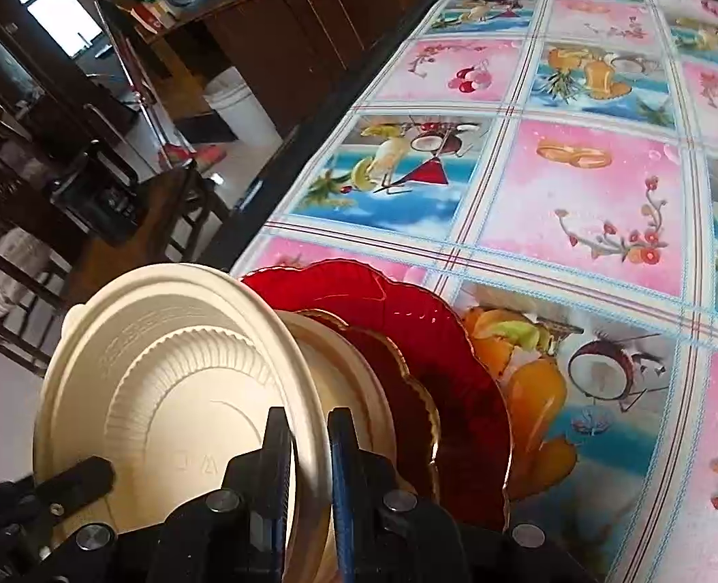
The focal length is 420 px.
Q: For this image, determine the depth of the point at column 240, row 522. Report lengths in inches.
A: approximately 2.8 inches
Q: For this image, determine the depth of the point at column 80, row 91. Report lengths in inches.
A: approximately 103.9 inches
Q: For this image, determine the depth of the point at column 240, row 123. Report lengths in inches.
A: approximately 71.2 inches
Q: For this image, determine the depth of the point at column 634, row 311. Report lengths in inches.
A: approximately 7.1 inches
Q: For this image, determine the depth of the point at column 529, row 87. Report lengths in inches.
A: approximately 11.9 inches
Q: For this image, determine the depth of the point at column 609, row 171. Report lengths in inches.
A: approximately 9.1 inches
